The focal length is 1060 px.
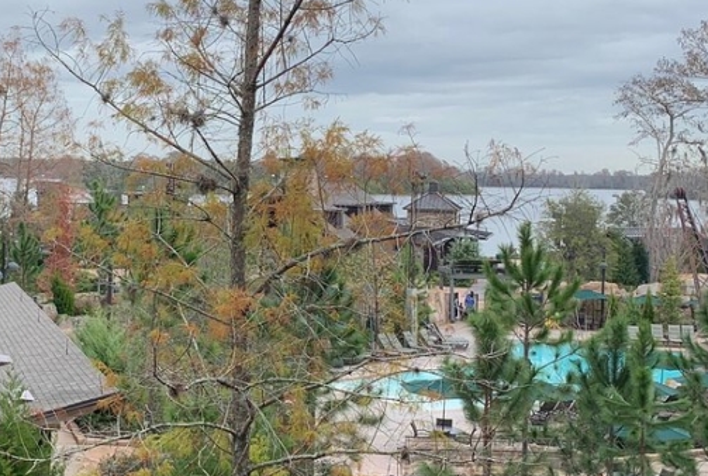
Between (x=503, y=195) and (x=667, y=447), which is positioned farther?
(x=667, y=447)

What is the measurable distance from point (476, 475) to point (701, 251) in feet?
102

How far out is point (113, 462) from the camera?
9.42 metres

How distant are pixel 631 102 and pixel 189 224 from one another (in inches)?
1539

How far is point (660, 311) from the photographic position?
40.5 m

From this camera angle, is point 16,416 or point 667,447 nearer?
point 16,416

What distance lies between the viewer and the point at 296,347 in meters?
7.33

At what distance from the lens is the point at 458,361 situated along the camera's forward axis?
28.2 ft

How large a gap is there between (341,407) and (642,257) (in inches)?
2052

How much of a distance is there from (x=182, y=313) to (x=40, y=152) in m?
45.9

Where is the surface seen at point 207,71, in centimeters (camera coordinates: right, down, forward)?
(-96, -110, 694)

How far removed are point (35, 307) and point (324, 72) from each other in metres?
18.6

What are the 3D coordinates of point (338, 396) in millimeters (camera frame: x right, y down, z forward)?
(-140, 1257, 8602)

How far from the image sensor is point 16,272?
4185cm

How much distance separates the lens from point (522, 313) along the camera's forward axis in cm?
1745

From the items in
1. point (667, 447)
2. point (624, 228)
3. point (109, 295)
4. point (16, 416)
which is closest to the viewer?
point (16, 416)

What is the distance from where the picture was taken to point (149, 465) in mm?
8504

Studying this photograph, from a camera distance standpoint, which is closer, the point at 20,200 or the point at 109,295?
the point at 109,295

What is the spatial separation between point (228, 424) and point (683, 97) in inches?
1564

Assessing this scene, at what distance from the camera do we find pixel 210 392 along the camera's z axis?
8.34 metres

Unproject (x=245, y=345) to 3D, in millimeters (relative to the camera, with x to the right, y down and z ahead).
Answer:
(-728, 718, 7105)

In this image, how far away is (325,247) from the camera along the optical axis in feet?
22.7

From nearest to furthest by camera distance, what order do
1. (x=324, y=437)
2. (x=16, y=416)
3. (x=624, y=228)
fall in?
(x=324, y=437), (x=16, y=416), (x=624, y=228)
